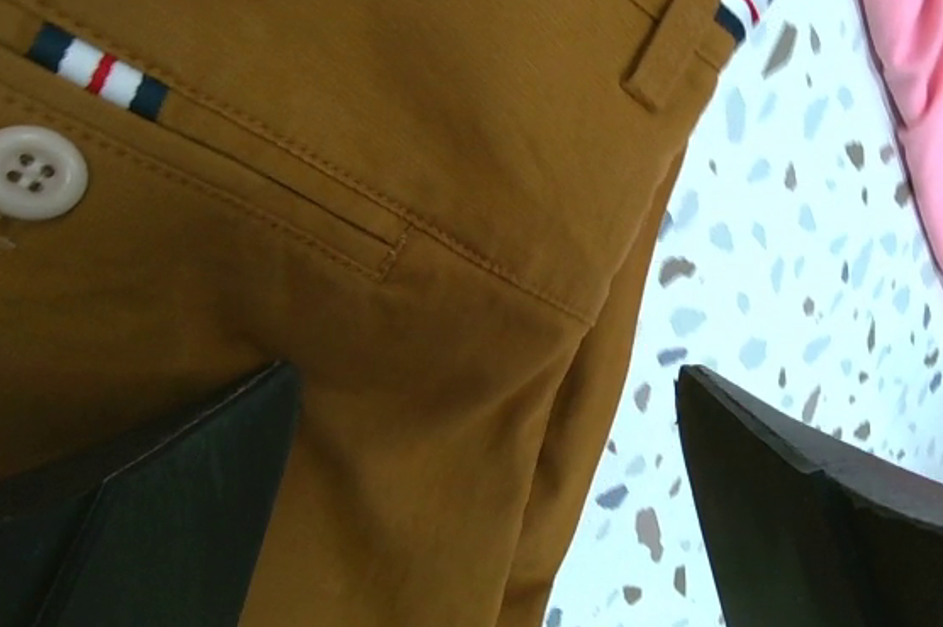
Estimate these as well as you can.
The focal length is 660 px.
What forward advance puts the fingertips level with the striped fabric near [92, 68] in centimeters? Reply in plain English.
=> Approx. 2.2cm.
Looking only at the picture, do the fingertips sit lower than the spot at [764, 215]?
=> Yes.
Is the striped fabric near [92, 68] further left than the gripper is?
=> Yes.
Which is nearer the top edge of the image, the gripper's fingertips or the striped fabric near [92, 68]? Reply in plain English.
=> The striped fabric near [92, 68] is closer to the top edge than the gripper's fingertips.
